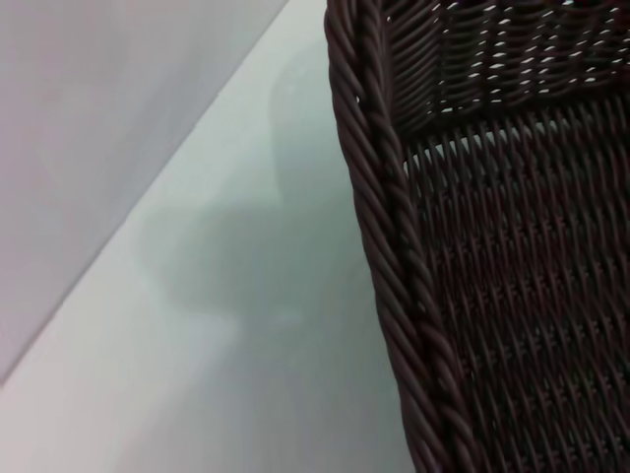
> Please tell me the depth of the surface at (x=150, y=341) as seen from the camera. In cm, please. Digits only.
32.1
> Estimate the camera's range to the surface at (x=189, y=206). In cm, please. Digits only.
34.0
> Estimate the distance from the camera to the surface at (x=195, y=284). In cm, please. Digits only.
32.8
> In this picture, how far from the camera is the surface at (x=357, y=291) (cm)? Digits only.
32.3
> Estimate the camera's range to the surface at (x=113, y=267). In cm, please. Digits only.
33.4
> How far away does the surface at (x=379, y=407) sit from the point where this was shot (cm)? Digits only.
30.6
